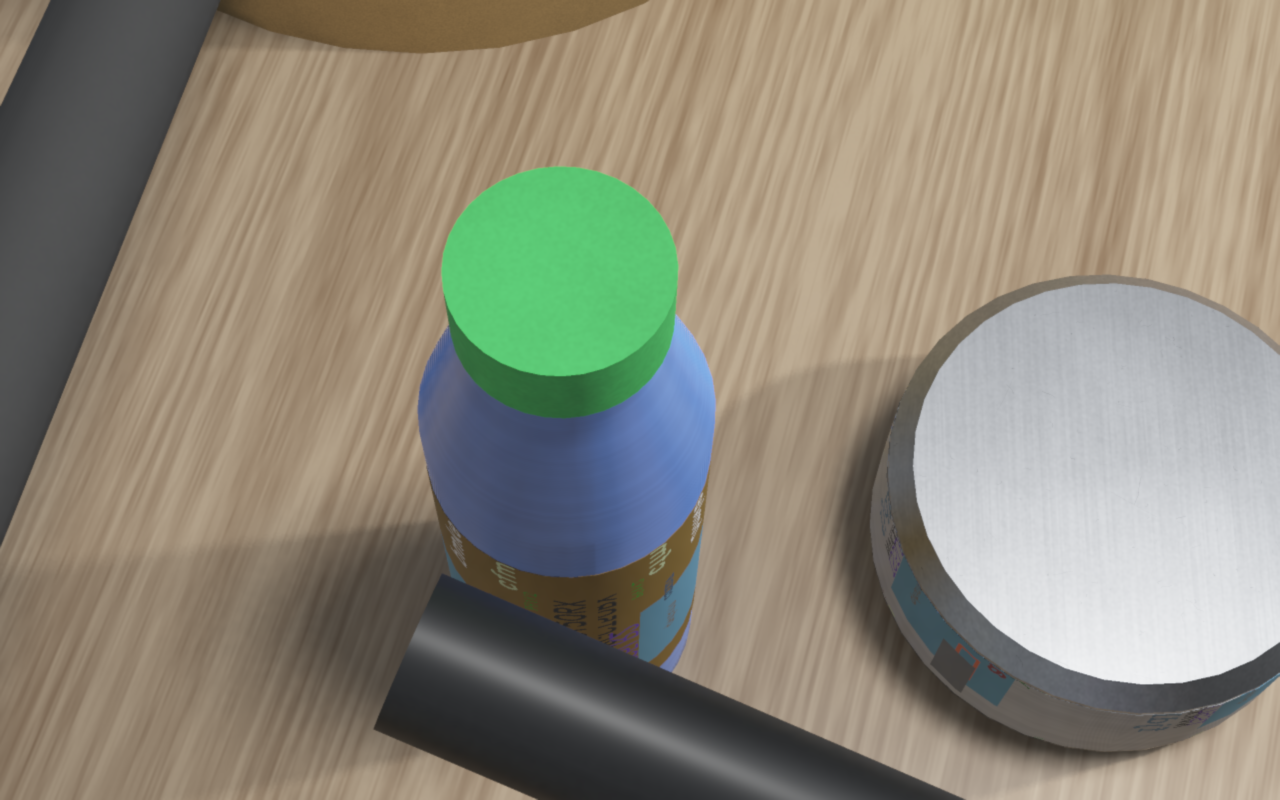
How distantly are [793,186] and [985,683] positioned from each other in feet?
0.389

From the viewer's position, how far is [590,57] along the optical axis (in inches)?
16.80

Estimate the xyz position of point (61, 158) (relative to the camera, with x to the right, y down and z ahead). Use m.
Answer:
(-0.076, -0.032, 0.259)

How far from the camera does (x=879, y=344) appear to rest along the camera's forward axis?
1.310 feet

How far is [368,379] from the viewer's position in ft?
1.294

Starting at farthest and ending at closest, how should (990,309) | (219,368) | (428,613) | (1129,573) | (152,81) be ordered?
(219,368)
(990,309)
(1129,573)
(152,81)
(428,613)

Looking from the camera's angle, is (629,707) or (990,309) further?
(990,309)

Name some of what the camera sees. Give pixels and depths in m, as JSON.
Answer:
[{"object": "bottle", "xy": [570, 411], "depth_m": 0.252}]

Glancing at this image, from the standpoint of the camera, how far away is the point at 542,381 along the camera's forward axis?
0.244 m

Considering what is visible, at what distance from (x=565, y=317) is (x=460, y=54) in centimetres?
19.4

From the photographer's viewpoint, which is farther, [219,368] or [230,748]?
[219,368]

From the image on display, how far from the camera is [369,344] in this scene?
39.8cm

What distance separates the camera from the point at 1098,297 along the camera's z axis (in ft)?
1.197

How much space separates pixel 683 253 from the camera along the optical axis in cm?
40.7

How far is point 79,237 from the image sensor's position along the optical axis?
10.10 inches

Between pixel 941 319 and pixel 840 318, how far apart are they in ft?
0.068

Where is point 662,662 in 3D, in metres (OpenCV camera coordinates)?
(0.004, 0.047, 0.354)

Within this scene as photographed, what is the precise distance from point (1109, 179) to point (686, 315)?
96 mm
